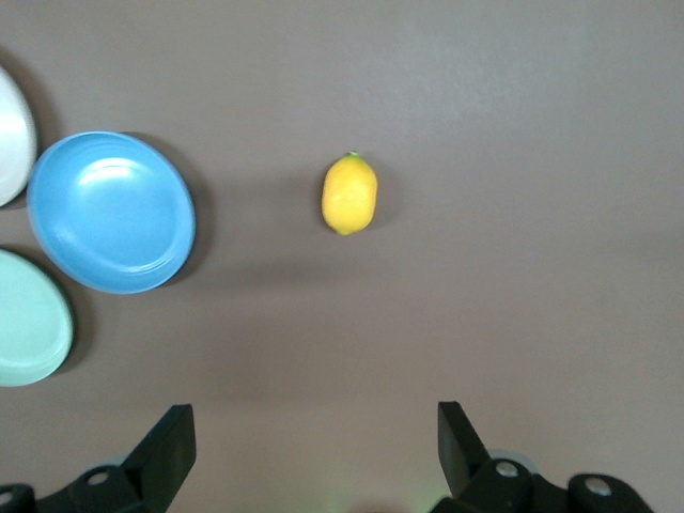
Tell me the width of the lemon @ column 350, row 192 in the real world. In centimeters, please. Roughly 5.9 cm
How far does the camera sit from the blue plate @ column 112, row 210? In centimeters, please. Roughly 52.0 cm
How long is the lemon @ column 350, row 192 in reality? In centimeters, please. Roughly 9.5 cm
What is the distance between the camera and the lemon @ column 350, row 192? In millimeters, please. Roughly 447 mm
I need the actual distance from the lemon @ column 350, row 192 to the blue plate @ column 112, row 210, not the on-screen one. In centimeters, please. Roughly 30.8 cm
